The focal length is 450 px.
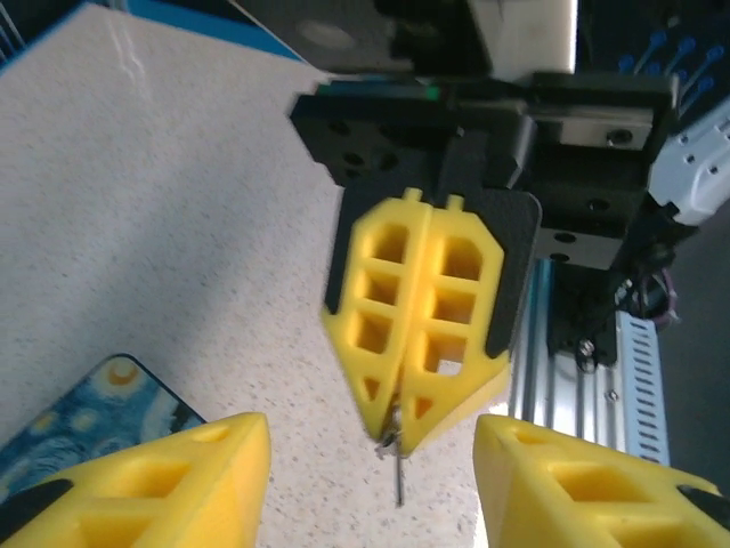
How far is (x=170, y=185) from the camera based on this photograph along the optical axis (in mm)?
508

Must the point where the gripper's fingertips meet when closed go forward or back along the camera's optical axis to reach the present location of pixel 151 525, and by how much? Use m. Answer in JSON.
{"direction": "back", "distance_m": 0.039}

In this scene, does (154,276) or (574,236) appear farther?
(154,276)

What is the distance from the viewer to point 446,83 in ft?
0.394

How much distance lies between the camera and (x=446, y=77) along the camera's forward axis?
11.7 cm

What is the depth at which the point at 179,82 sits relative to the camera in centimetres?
60.3

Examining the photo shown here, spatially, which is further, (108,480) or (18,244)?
(18,244)

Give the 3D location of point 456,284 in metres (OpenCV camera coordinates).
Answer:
(0.022, 0.003, 0.109)

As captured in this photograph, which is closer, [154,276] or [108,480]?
[108,480]

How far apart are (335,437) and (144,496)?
331 mm

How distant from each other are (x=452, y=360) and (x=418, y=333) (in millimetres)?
14

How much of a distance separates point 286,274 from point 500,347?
0.378 metres

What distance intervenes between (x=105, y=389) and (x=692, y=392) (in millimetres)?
533

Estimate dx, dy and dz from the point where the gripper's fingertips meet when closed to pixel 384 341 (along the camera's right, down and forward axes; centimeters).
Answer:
(0.4, -1.5, 3.2)

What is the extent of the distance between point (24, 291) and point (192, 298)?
0.156 m

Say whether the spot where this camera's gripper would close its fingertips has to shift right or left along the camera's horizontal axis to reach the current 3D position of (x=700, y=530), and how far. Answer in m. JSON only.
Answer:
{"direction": "right", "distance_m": 0.039}

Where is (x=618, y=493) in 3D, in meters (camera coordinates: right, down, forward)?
(0.039, 0.033, 0.067)

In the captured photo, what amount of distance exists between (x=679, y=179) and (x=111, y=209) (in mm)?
543

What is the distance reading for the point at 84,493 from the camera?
0.198 feet

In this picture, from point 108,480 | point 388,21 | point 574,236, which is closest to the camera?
point 108,480

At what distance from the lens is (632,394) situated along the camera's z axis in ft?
1.423

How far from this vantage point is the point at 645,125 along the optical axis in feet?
0.351

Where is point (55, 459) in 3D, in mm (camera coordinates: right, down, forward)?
(-201, 121, 285)

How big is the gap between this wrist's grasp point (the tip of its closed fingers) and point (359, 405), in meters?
0.024

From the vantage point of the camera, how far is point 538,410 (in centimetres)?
41.7

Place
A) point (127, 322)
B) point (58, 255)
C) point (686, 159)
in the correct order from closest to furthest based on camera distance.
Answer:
point (686, 159) → point (127, 322) → point (58, 255)

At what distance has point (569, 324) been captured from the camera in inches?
18.12
